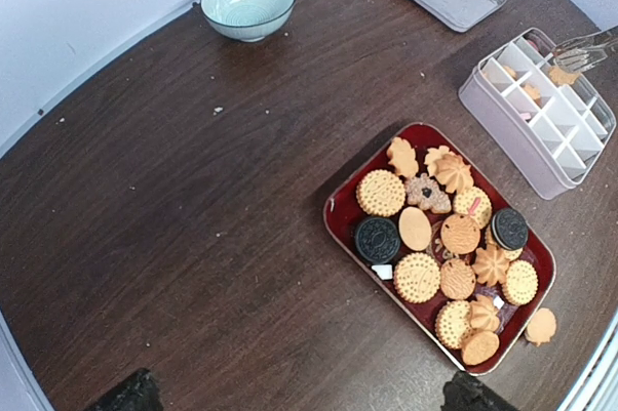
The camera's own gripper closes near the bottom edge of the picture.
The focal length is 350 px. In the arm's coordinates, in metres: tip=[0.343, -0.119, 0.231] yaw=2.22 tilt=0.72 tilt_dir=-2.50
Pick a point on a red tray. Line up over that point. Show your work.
Red tray: pixel (343, 213)
Spot straight below the gripper: (300, 344)
Offset right in the image ≈ 0.041 m
Offset up in the image ≈ 0.125 m
Image right, in the arm's axes = (cos(yaw), sin(yaw)) = (cos(2.22), sin(2.22)) = (-0.605, 0.797)
Image up, in the arm's axes = (-sin(yaw), cos(yaw)) = (-0.797, -0.605)
Move = offset right * image right + offset up * image up = 0.041 * (-0.605, 0.797) + 0.125 * (-0.797, -0.605) = (-0.124, -0.043) m
Target = tip + move = (0.343, -0.119) + (-0.124, -0.043) = (0.219, -0.162) m
Length of the move = sqrt((-0.124)^2 + (-0.043)^2) = 0.131 m
Lined up before the move (within 0.02 m)? 0.131 >= 0.02, so no
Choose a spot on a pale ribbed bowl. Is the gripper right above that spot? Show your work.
Pale ribbed bowl: pixel (246, 5)
Spot straight below the gripper: (300, 344)
Offset right in the image ≈ -0.071 m
Offset up in the image ≈ 0.390 m
Image right, in the arm's axes = (cos(yaw), sin(yaw)) = (cos(2.22), sin(2.22)) = (-0.605, 0.797)
Image up, in the arm's axes = (-sin(yaw), cos(yaw)) = (-0.797, -0.605)
Move = offset right * image right + offset up * image up = -0.071 * (-0.605, 0.797) + 0.390 * (-0.797, -0.605) = (-0.268, -0.293) m
Target = tip + move = (0.343, -0.119) + (-0.268, -0.293) = (0.075, -0.412) m
Length of the move = sqrt((-0.268)^2 + (-0.293)^2) = 0.397 m
Lined up (within 0.02 m)? 0.397 >= 0.02, so no
